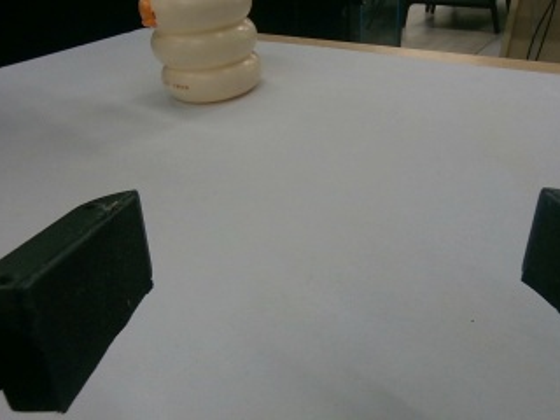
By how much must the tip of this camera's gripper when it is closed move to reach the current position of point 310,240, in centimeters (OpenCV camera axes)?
(-0.1, 1.0, 9.4)

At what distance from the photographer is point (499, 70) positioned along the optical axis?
365mm

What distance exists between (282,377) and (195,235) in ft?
0.340

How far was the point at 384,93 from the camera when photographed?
0.355 meters

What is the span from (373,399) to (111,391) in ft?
0.330

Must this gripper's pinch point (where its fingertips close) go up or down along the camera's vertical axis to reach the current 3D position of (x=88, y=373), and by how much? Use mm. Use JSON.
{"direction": "down", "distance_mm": 23}

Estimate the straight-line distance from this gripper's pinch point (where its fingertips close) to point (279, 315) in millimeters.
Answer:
73

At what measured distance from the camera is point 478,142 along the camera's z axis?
0.861 feet

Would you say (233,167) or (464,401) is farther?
(233,167)

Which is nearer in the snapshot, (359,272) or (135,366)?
(135,366)

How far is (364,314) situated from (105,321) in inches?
4.49

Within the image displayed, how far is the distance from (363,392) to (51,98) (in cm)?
46.5

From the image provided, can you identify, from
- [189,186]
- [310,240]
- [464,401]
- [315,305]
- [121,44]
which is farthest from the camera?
[121,44]

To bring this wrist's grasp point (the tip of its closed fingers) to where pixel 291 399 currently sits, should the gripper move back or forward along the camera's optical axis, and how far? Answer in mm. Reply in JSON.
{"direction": "forward", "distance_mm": 27}

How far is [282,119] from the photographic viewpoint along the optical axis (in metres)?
0.334

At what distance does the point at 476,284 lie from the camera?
0.166 m

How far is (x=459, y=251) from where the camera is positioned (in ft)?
0.602

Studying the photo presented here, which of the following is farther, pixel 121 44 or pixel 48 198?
pixel 121 44

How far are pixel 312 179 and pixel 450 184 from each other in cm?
8.7

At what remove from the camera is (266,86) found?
0.405 m

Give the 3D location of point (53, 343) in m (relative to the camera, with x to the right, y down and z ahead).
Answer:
(-0.036, 0.021, 0.063)

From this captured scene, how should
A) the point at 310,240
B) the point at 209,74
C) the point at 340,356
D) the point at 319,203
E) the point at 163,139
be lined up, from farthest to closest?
the point at 209,74 → the point at 163,139 → the point at 319,203 → the point at 310,240 → the point at 340,356

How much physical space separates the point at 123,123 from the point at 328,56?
0.253 metres

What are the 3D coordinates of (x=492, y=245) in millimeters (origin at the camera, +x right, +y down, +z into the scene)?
(107, 18, 183)

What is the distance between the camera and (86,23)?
0.802 m

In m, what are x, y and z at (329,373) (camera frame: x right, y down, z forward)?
(0.019, 0.063, 0.144)

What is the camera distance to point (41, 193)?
0.928 feet
